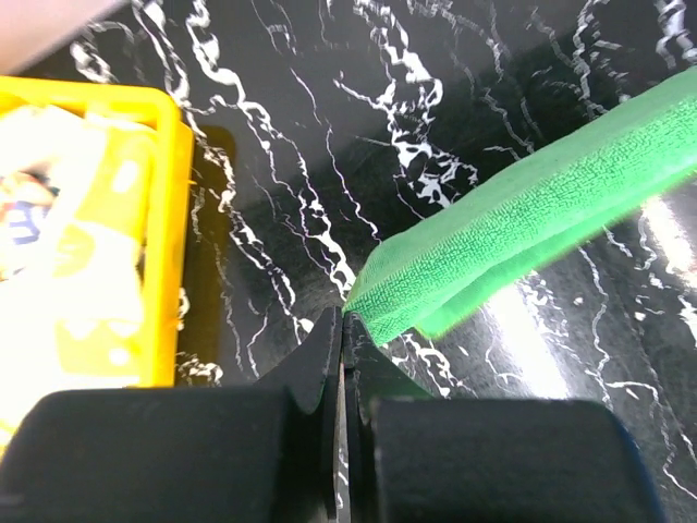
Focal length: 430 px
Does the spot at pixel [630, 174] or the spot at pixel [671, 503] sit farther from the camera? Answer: spot at pixel [671, 503]
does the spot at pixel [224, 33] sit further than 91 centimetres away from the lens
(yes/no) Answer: no
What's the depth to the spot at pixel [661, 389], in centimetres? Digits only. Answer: 34.4
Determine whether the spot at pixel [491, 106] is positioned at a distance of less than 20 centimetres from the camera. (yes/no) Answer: no
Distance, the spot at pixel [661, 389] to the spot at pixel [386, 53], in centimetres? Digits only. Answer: 35.7
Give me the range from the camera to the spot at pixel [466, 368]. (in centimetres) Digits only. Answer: 36.2
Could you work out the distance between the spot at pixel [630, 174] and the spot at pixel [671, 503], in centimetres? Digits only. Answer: 35.7
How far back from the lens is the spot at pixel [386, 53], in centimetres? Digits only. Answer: 35.1
